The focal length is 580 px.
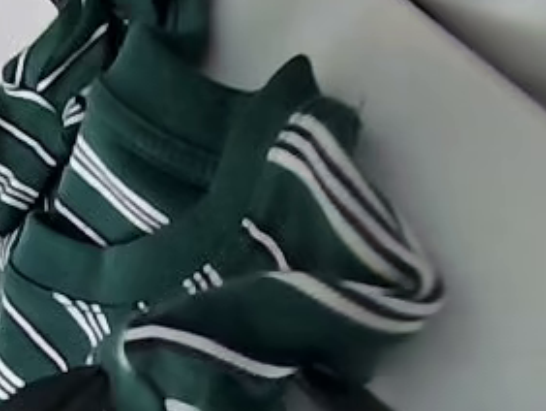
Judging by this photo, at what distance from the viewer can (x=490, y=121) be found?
0.127 m

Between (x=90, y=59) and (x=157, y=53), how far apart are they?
0.228ft

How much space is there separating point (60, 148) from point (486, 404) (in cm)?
19.0

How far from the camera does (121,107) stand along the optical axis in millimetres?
168

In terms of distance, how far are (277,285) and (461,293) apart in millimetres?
34

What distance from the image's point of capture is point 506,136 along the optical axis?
12.3cm

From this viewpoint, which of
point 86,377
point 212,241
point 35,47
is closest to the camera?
point 86,377

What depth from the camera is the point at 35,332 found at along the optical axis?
0.550ft

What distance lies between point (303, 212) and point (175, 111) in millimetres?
67

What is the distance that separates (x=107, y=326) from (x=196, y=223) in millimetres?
38

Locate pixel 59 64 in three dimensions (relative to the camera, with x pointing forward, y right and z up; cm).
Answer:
(23.5, -8.4, 5.5)

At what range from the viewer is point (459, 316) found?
4.22 inches

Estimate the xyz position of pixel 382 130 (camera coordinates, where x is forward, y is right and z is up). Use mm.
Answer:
(142, 24, 16)

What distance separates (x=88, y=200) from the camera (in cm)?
17.1

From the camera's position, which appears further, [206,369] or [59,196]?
[59,196]

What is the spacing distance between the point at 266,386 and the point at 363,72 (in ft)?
0.289

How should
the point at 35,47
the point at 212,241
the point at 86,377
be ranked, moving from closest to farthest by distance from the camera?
the point at 86,377, the point at 212,241, the point at 35,47

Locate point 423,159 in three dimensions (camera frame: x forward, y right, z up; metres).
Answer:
(0.130, 0.030, 0.008)

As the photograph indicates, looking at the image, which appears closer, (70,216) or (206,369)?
(206,369)

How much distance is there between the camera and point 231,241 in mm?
139

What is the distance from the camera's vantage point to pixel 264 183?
125 mm

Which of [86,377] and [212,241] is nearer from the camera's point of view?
[86,377]

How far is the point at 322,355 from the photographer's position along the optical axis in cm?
9.6
